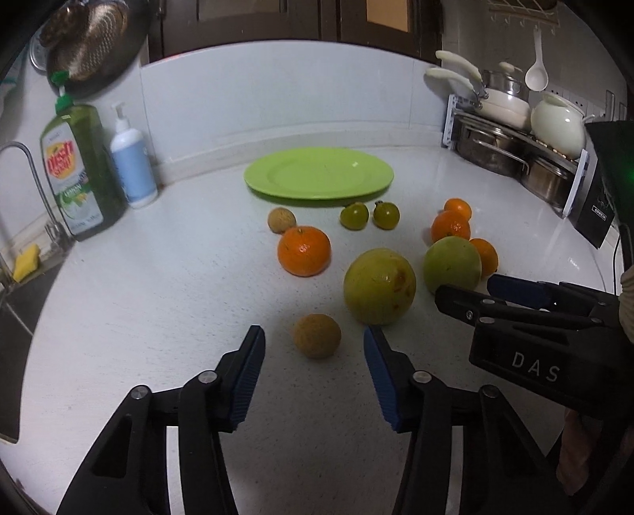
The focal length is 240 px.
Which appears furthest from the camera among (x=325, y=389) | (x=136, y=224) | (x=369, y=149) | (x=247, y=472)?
(x=369, y=149)

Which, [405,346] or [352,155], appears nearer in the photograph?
[405,346]

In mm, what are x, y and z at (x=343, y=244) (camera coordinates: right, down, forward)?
(28, -24, 232)

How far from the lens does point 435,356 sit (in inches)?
5.58

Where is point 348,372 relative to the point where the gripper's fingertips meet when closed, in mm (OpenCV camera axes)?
(21, 28, 8)

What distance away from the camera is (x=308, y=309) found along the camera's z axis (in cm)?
17.6

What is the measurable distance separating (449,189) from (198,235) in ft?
1.237

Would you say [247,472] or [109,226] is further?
[109,226]

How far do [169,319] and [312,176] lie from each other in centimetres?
27.7

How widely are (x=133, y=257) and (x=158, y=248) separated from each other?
0.035 m

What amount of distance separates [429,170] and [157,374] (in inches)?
19.84

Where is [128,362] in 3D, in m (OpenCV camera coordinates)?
(-0.141, 0.071, 0.135)

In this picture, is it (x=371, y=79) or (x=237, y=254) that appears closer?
(x=237, y=254)

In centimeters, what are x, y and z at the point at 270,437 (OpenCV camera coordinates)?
(-2.4, 9.2, 10.9)

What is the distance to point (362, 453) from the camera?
0.101 m

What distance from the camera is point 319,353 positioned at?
0.135m

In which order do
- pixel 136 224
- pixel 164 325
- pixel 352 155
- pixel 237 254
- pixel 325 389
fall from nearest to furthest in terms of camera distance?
1. pixel 325 389
2. pixel 164 325
3. pixel 237 254
4. pixel 136 224
5. pixel 352 155

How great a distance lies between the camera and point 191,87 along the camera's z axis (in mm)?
300

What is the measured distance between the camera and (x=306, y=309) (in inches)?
6.94

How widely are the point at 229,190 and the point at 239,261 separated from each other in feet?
0.571

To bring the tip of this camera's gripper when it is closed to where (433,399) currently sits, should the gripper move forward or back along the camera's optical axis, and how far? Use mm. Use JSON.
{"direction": "back", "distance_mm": 70}

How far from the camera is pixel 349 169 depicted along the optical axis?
0.366 m

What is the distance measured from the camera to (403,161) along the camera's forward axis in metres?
0.439

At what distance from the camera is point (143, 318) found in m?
0.166

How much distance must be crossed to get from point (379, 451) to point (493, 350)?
0.265 feet

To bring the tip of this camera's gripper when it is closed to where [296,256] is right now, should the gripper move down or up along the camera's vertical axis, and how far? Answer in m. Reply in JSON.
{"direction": "up", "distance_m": 0.044}

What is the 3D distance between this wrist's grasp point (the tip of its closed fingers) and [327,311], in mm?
44
